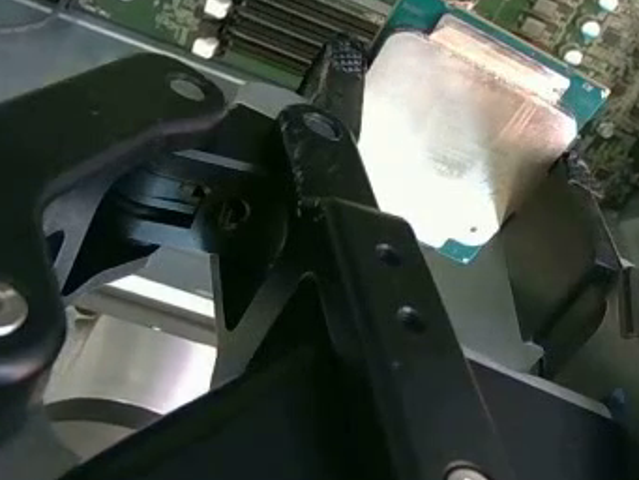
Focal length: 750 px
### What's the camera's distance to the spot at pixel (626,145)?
Roughly 13.7in.

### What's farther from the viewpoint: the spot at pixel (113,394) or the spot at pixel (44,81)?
The spot at pixel (113,394) lies farther out.

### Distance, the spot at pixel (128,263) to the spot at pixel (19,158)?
Best guess: 1.2in.

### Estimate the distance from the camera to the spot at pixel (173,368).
Maybe 16.4in.

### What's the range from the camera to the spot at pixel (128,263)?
About 4.3in from the camera.

